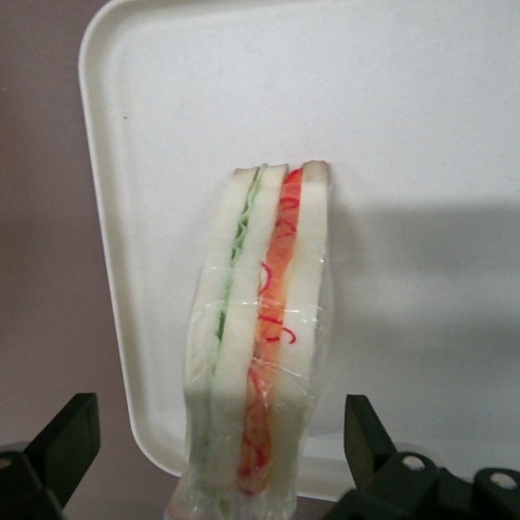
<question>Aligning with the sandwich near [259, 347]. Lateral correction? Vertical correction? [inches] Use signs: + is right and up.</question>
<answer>(0.5, 1.0)</answer>
